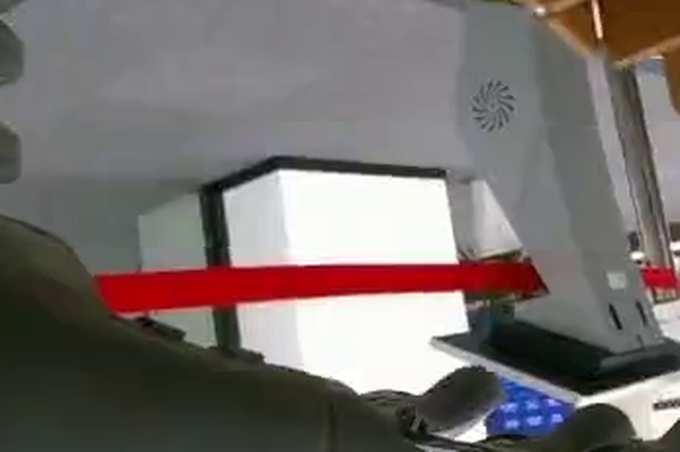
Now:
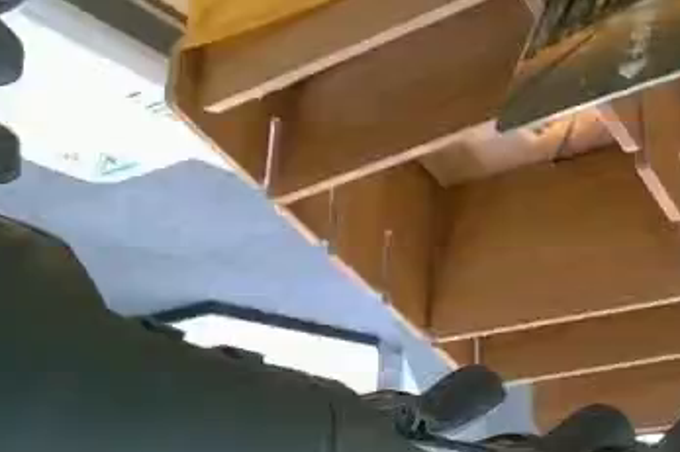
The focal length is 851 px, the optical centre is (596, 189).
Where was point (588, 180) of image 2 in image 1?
out of view
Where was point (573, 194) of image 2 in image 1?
out of view
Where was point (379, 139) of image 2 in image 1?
out of view
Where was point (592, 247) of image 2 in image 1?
out of view
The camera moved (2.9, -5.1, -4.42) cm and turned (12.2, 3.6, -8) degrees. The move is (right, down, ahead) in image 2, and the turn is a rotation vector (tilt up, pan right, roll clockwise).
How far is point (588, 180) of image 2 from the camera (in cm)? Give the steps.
Same point in image 1: out of view, so can't triangulate
Depth ≈ 25.8 cm
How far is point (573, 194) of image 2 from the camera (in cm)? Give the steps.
Same point in image 1: out of view, so can't triangulate
Depth ≈ 25.9 cm
